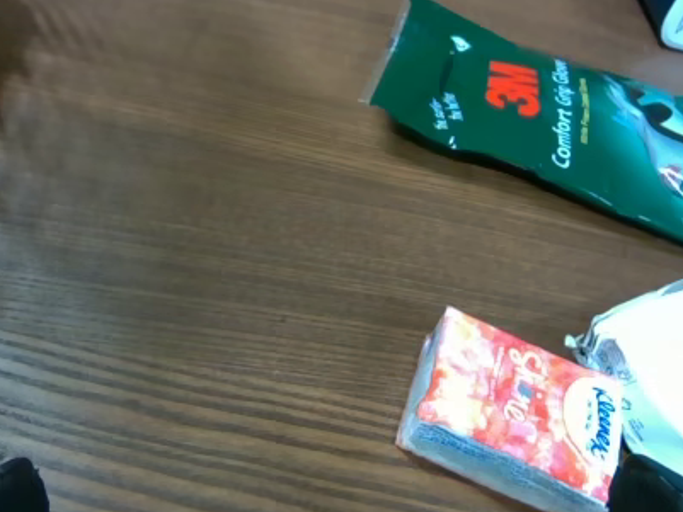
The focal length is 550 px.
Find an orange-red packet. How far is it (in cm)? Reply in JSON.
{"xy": [513, 412], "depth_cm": 19.1}
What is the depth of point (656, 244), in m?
0.29
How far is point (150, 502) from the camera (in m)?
0.18
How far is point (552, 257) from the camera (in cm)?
27.4
